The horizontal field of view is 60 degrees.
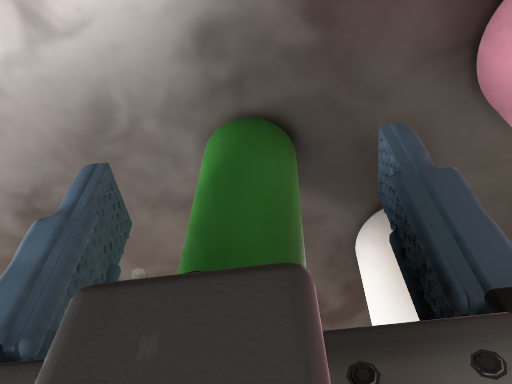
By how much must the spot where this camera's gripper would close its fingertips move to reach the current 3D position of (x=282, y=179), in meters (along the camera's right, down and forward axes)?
(0.014, 0.000, 0.029)

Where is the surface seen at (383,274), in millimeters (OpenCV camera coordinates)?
(63, 41, 221)

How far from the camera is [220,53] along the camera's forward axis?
0.206m

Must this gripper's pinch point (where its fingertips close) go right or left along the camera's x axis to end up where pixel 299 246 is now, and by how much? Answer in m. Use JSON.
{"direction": "right", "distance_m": 0.019}

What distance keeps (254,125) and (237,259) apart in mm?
90

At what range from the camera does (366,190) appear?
24.9 centimetres

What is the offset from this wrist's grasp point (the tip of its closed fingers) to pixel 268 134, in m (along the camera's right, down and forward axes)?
(0.009, -0.022, 0.053)

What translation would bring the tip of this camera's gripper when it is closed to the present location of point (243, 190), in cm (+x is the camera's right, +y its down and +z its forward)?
(-0.2, 0.4, 1.4)

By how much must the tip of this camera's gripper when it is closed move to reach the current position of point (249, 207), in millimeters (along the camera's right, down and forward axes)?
(1, 11, 5)

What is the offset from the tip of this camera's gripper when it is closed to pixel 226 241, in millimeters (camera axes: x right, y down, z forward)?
(-7, 21, -9)

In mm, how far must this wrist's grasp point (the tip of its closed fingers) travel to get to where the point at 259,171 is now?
26

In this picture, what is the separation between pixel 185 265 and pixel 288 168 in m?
0.070

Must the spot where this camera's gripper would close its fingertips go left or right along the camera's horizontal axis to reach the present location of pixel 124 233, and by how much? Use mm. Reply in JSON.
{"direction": "left", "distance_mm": 44}

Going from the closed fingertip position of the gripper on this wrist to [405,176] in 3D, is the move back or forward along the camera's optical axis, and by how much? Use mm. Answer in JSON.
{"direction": "back", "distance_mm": 37}

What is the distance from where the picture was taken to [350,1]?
0.191m

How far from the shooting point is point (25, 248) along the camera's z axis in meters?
0.119

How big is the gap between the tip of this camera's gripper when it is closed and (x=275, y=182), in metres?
0.026

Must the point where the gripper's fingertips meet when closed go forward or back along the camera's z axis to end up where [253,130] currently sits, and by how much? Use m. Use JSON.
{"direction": "forward", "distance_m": 0.052}

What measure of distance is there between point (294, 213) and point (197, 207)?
39mm

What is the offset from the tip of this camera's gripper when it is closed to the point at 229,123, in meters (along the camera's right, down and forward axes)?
(-0.010, -0.029, 0.062)
